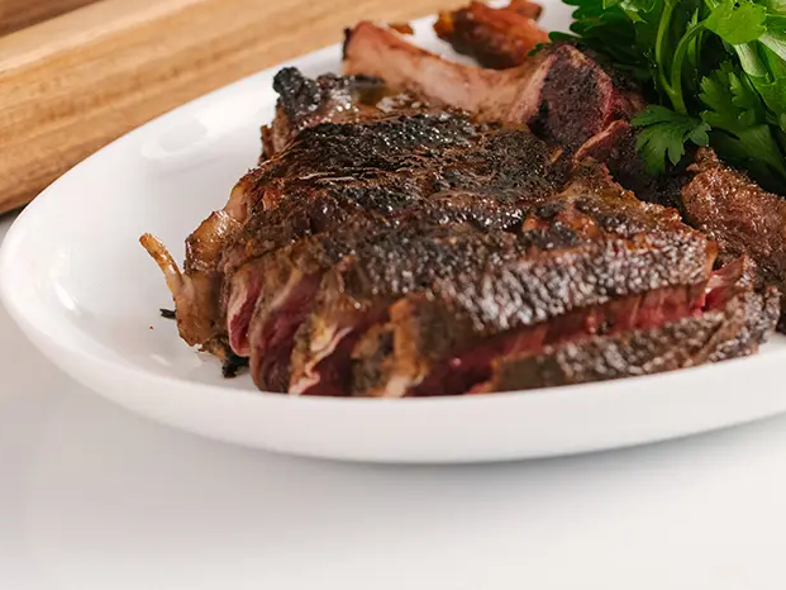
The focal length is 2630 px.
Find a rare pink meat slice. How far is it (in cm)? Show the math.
Pixel: (568, 341)
Edges: (314, 386), (773, 314)
Size in the image = sqrt((773 - 314)^2 + (386 - 314)^2) = 465 px
Physical size ≈ 11.1 cm
Depth = focal length * physical size / size in the image = 2630 * 11.1 / 465 = 62.8 cm
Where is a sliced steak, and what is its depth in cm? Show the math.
Pixel: (444, 257)
Edges: (148, 239), (777, 294)
Size in the image = sqrt((777 - 148)^2 + (294 - 239)^2) = 631 px
Physical size ≈ 15.4 cm
Depth = focal length * physical size / size in the image = 2630 * 15.4 / 631 = 64.2 cm
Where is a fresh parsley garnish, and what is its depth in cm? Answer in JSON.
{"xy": [780, 37], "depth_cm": 69.9}
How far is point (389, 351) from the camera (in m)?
0.62
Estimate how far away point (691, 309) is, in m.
0.64
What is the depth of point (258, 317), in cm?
63.8
